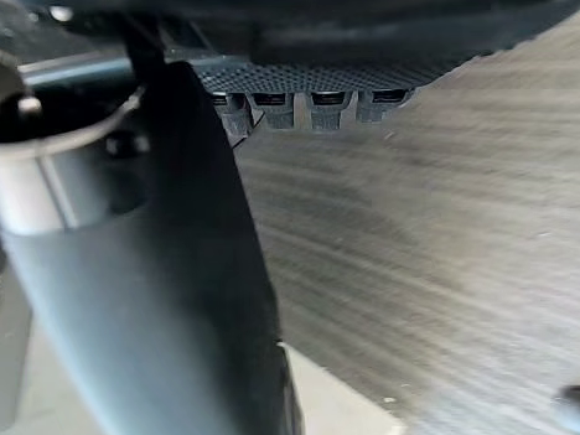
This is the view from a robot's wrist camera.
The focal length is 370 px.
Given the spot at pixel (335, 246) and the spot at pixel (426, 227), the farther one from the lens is the spot at pixel (335, 246).
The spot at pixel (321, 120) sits 121 mm from the camera.
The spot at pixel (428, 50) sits 57 mm from the camera.
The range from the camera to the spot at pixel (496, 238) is 629 mm.
